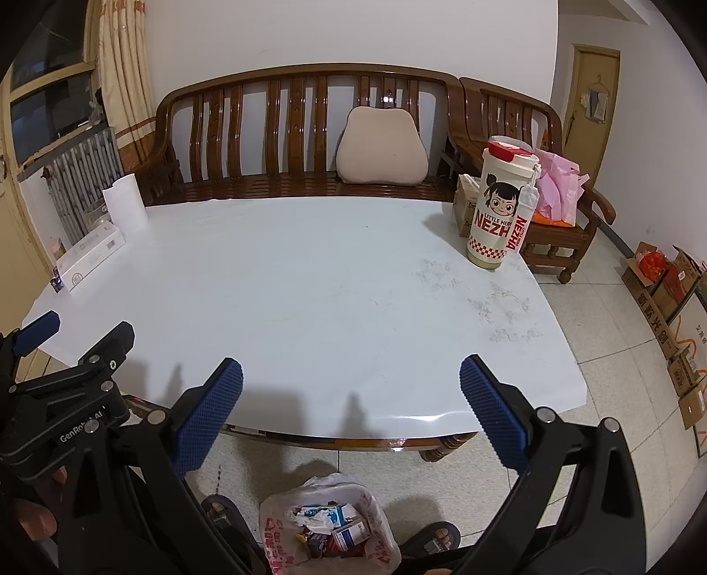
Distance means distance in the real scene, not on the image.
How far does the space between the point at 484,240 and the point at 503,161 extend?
12.9cm

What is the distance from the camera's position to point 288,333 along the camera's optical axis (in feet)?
1.024

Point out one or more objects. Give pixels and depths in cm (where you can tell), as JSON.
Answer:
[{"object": "white plastic trash bag", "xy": [327, 524]}, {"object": "Nezha cup", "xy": [499, 203], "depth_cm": 32.2}, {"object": "cardboard box", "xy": [464, 203], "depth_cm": 43.7}, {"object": "table", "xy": [309, 287], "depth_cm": 36.9}]

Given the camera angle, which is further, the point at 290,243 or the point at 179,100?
the point at 179,100

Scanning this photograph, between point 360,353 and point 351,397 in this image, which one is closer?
point 351,397

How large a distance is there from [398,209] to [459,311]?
0.277 m

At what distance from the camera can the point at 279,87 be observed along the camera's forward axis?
109.0 centimetres

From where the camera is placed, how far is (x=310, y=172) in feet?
4.238

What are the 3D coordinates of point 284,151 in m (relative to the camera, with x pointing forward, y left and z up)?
(1.265, 0.363, 0.688)

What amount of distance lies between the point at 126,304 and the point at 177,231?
0.211 meters

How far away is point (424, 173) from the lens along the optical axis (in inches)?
44.69

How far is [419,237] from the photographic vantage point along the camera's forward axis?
0.465 m

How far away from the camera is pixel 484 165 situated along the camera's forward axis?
1.049 ft

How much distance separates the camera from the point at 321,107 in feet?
3.734

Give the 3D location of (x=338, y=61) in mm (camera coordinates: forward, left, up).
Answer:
(1034, 82, 1127)

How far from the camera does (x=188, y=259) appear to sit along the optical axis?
0.409m

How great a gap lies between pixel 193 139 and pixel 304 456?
1590mm

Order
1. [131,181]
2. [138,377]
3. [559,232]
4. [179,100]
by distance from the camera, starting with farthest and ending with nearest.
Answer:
1. [179,100]
2. [559,232]
3. [131,181]
4. [138,377]
